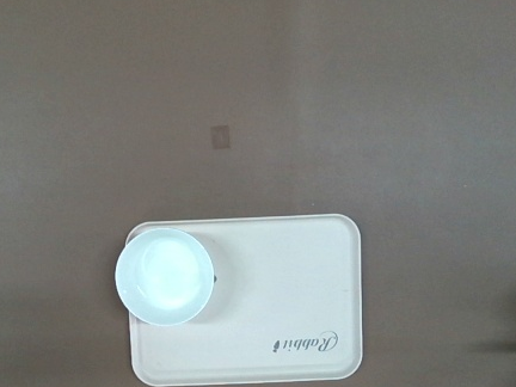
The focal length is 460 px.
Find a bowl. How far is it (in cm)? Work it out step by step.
Location: (166, 275)
Opposite edges: (116, 277), (213, 277)
Size in pixels = 213 − 116 = 97 px
True size ≈ 11.8 cm
Distance = focal length × true size / size in pixels = 460 × 11.8 / 97 = 56.0 cm
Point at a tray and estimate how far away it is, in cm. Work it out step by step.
Location: (286, 341)
Opposite edges: (242, 219), (248, 381)
Size in pixels = √((248 − 242)² + (381 − 219)²) = 162 px
True size ≈ 21.7 cm
Distance = focal length × true size / size in pixels = 460 × 21.7 / 162 = 61.6 cm
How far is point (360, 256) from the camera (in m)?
0.61
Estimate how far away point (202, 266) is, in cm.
58.0
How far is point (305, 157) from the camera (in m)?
0.60
